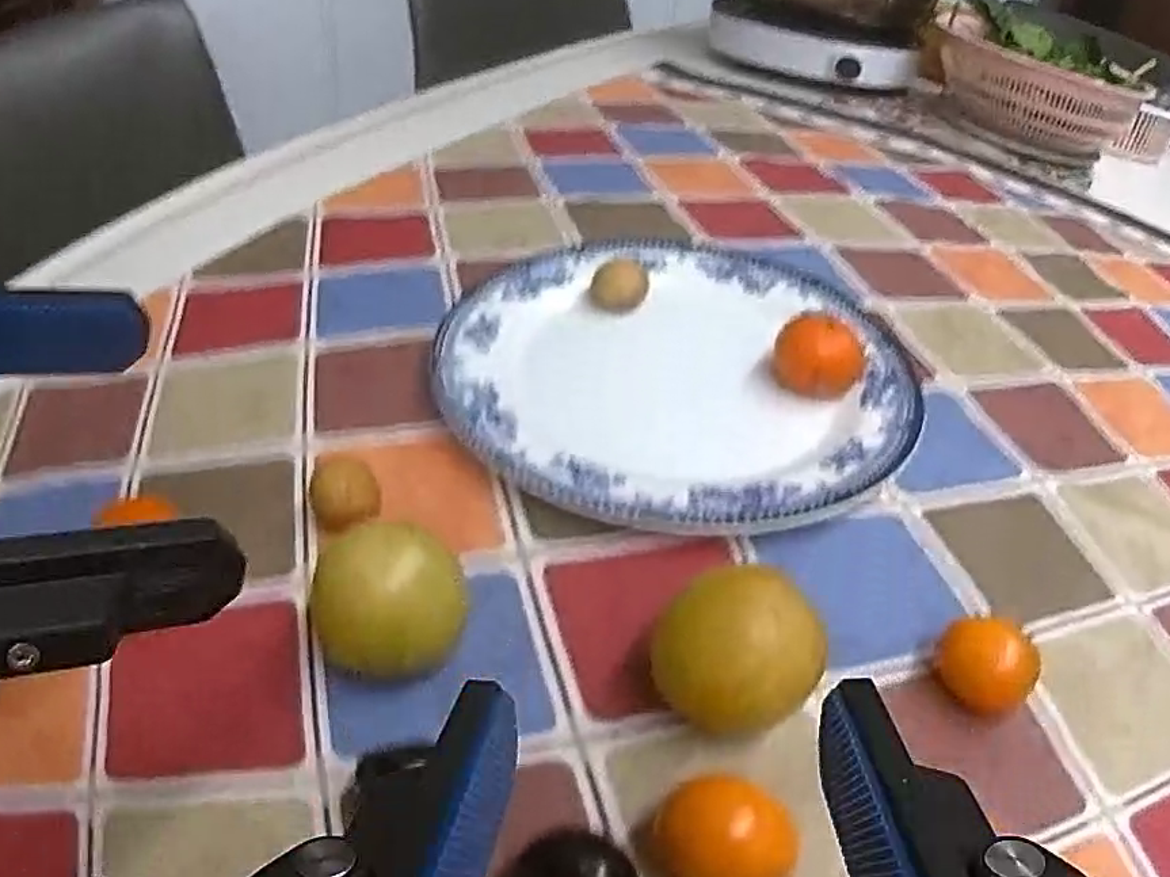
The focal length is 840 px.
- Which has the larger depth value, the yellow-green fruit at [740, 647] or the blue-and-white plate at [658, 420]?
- My answer is the blue-and-white plate.
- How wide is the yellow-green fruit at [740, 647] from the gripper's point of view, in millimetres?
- About 48 mm across.
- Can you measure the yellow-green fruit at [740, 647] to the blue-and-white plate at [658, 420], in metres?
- My estimate is 0.148 m.
